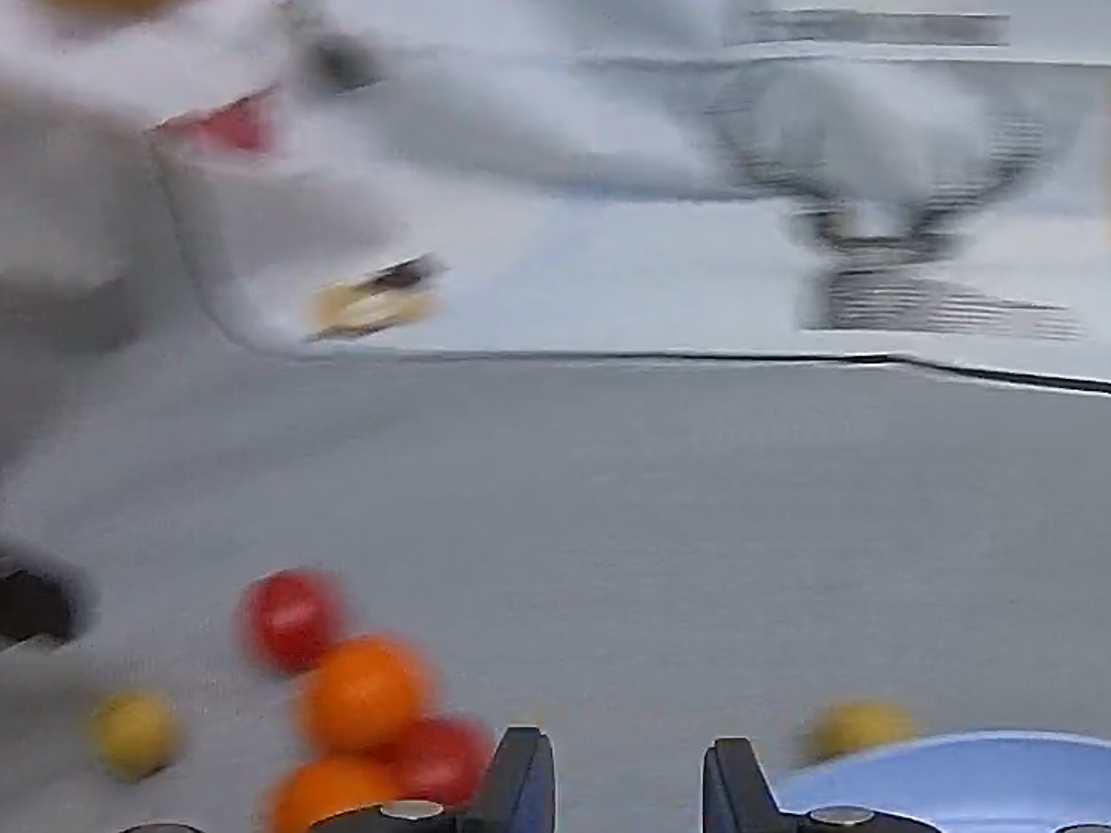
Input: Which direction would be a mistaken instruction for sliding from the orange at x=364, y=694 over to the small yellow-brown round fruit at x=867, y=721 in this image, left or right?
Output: left
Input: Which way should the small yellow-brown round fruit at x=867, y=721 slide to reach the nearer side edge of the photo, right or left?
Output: right
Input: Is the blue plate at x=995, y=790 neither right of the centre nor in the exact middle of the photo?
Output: no
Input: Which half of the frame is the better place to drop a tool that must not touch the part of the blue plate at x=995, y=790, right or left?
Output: left
